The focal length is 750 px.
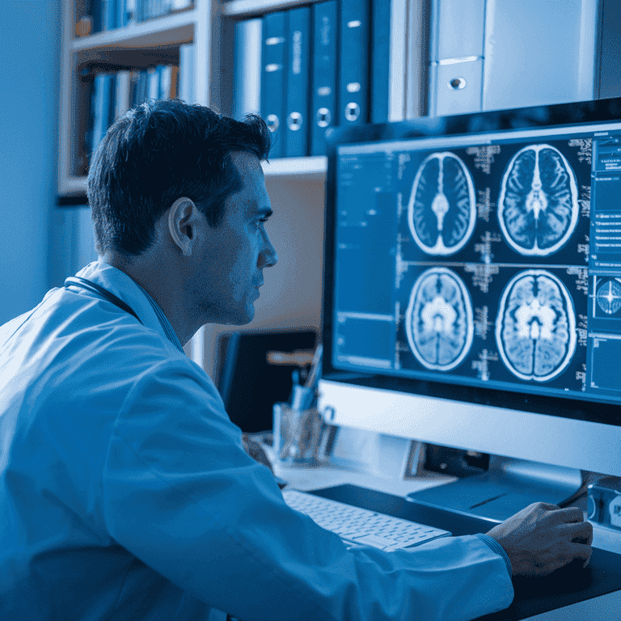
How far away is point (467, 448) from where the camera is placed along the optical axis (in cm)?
115

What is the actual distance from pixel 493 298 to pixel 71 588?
2.36 feet

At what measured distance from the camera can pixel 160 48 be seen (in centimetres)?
193

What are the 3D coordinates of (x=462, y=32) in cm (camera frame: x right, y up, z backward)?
(26, 47, -127)

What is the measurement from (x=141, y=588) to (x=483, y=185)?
2.48 ft

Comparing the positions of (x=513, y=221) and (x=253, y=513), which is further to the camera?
(x=513, y=221)

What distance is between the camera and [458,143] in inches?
46.3

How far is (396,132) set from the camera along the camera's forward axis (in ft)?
4.11

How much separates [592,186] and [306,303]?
91 cm

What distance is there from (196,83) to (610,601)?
1.33m

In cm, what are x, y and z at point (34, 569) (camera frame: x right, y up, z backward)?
(-26, -24, -70)

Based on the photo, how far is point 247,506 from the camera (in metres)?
0.64

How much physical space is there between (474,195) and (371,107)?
360 mm

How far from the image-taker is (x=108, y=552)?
707 mm

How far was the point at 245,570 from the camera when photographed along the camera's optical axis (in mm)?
634

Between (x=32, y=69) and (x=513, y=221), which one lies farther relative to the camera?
(x=32, y=69)

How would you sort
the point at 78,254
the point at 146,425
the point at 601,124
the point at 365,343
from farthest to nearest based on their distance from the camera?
the point at 78,254 > the point at 365,343 > the point at 601,124 > the point at 146,425

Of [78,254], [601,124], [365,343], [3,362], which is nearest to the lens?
[3,362]

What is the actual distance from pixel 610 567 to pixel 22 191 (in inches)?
66.9

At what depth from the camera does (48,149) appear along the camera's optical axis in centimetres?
204

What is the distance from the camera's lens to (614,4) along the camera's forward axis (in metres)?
1.14

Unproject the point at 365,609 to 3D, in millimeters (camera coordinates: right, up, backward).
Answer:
(50, -269, -674)
